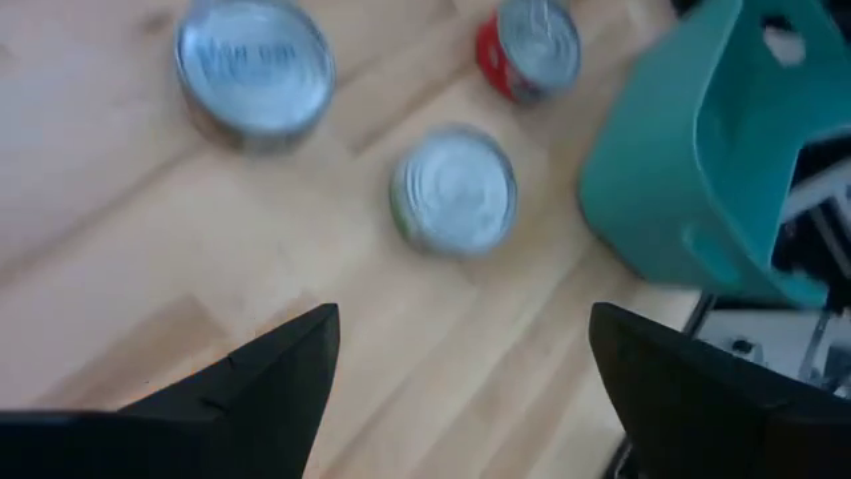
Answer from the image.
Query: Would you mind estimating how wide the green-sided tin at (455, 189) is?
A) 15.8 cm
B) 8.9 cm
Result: B)
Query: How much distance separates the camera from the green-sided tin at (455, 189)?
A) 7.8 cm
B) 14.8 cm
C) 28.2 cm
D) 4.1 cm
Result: C)
